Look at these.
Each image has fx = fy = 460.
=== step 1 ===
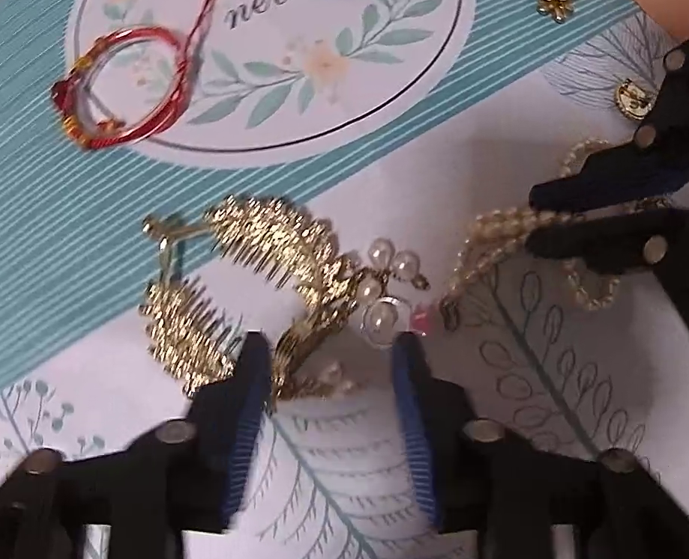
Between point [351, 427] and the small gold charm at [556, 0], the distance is two hundred two millimetres.
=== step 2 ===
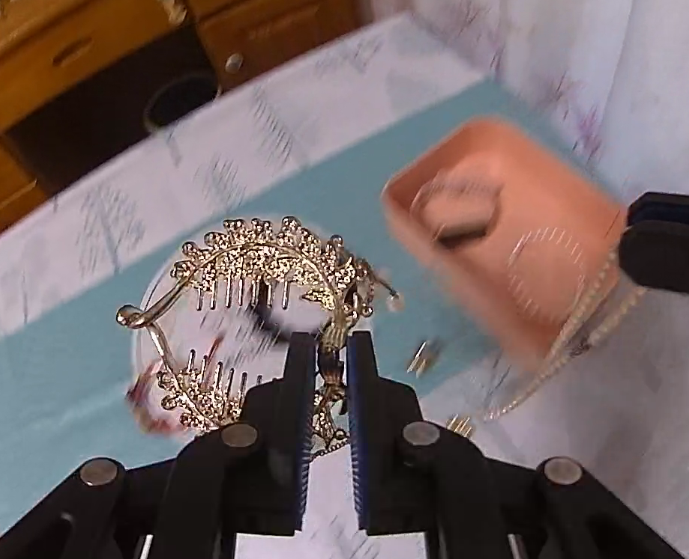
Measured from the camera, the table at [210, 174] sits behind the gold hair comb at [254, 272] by two hundred ninety-seven millimetres.
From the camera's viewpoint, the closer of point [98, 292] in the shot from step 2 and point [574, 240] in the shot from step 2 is point [574, 240] in the shot from step 2.
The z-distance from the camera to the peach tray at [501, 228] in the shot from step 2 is three hundred sixty-six millimetres.
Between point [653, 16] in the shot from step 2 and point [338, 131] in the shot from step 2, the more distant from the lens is point [338, 131] in the shot from step 2.
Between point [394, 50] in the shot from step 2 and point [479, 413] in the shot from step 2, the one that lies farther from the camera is point [394, 50] in the shot from step 2.
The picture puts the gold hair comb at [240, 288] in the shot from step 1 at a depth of one hundred fifty-eight millimetres.
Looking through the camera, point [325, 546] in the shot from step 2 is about two hundred eighty-eight millimetres away.
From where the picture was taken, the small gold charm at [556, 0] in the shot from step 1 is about one hundred sixty-eight millimetres away.
